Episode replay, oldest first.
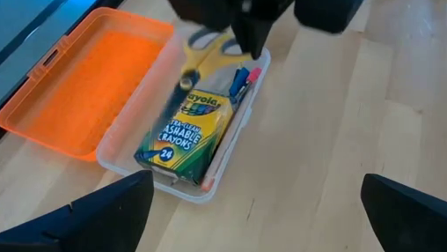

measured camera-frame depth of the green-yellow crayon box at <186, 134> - 12 in
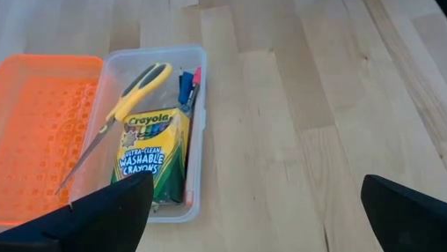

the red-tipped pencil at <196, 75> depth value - 14 in
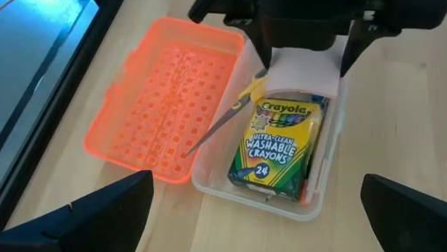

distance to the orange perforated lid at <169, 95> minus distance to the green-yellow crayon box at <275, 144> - 4 in
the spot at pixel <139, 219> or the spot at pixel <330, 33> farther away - the spot at pixel <330, 33>
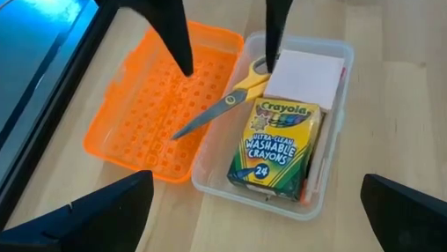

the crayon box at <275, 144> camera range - 11 in
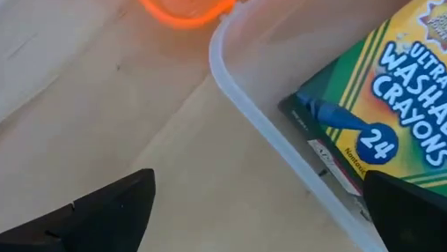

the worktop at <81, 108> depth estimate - 5 in
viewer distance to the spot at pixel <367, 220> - 6 in
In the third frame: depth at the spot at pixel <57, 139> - 16 in
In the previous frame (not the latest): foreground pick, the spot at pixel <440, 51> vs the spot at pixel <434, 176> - the spot at pixel <434, 176>
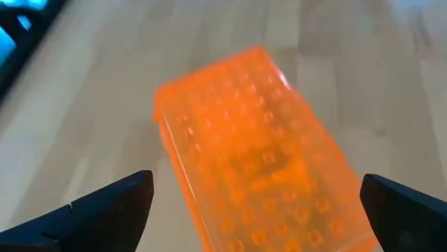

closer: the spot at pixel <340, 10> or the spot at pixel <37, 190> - the spot at pixel <37, 190>
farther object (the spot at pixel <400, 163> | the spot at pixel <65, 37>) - the spot at pixel <65, 37>
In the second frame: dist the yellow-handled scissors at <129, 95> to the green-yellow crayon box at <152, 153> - 4 in
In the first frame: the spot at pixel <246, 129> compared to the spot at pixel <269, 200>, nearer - the spot at pixel <269, 200>
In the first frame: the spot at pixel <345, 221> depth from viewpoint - 11 in
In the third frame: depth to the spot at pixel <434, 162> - 11 in
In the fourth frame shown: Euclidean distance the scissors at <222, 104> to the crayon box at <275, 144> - 3 in
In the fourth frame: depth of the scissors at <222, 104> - 12 in
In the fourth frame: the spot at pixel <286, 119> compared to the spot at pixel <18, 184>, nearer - the spot at pixel <286, 119>
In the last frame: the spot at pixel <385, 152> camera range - 11 in
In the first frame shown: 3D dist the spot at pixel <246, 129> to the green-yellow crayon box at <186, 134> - 3 in
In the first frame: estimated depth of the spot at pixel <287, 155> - 13 in
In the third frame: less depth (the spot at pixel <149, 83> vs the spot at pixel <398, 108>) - the spot at pixel <398, 108>
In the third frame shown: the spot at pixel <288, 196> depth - 11 in
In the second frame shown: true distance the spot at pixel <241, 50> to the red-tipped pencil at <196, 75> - 3 in
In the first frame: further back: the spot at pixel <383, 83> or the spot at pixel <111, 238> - the spot at pixel <383, 83>
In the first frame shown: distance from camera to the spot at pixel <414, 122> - 14 in
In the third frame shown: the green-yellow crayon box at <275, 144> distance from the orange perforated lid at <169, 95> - 7 in
